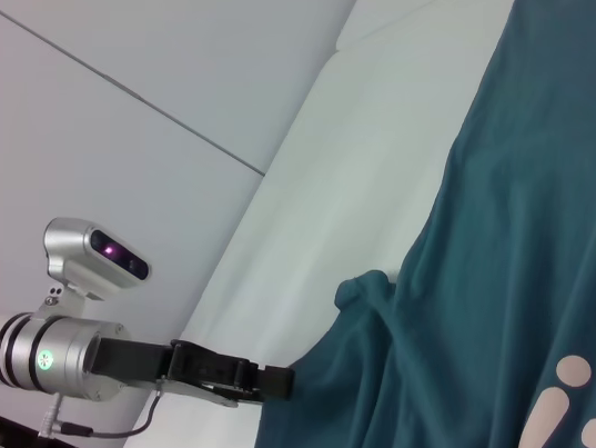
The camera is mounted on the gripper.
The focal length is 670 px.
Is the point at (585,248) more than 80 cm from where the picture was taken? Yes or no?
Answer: no
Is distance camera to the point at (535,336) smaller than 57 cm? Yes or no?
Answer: yes
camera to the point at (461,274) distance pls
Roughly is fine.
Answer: 40 cm
